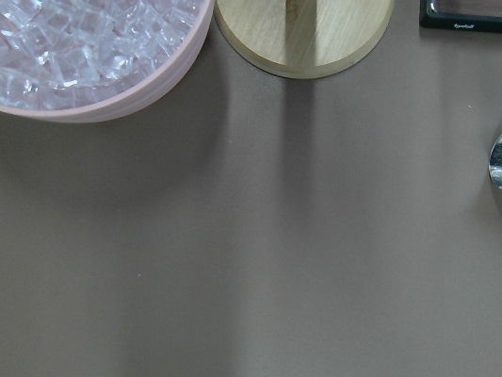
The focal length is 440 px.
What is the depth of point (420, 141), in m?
0.352
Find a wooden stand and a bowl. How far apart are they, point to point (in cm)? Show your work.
Wooden stand: pixel (291, 38), depth ≈ 34.7 cm
Bowl: pixel (67, 60), depth ≈ 29.3 cm
Difference across the image ≈ 15.6 cm
Depth difference = 34.7 - 29.3 = 5.4 cm
Total distance = sqrt(difference across the image^2 + depth difference^2) = sqrt(15.6^2 + 5.4^2) = 16.5 cm
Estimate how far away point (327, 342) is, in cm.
33.9
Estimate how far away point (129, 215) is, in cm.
34.3
